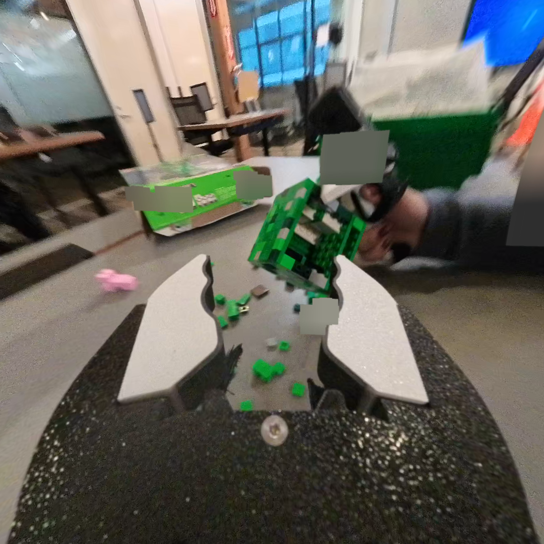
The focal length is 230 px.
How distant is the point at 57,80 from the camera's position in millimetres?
2703

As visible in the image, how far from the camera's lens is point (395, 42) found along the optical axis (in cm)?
449.0

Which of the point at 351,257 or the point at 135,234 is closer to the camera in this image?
the point at 351,257

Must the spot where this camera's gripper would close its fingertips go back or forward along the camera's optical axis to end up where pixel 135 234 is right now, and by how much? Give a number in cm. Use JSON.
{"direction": "forward", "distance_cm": 29.2}

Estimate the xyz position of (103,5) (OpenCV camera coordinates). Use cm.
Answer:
(-209.8, -332.1, 284.8)

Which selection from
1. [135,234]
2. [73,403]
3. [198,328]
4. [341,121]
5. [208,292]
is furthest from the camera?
[135,234]

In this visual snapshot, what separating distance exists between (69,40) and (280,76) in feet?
11.612

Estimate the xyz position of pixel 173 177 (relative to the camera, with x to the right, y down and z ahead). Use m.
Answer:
(-0.191, -0.184, 0.443)

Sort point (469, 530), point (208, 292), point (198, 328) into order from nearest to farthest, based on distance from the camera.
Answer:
point (469, 530) < point (198, 328) < point (208, 292)

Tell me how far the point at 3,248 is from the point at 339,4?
6.704m

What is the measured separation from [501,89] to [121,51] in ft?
19.025

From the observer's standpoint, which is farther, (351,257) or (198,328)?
(351,257)

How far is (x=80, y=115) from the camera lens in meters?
2.946

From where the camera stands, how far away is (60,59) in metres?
2.674

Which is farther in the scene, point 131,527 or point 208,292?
point 208,292

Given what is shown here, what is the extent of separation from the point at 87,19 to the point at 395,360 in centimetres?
467.0

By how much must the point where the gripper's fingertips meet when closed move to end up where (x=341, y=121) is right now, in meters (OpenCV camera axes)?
(0.073, -0.150, 0.097)

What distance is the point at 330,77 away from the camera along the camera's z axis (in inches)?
89.82

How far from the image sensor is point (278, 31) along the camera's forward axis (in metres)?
4.463

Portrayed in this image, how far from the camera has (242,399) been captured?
17.4 centimetres

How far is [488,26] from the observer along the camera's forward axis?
11.360ft

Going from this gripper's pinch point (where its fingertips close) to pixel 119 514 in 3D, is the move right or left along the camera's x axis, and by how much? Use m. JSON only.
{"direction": "left", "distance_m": 0.026}

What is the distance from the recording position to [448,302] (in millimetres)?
229

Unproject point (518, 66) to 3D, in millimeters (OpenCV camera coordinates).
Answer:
(3765, -3130, 3480)

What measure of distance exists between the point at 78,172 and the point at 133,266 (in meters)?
1.778

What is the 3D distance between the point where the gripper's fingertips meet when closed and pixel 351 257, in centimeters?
6.9

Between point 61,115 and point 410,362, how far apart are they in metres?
4.260
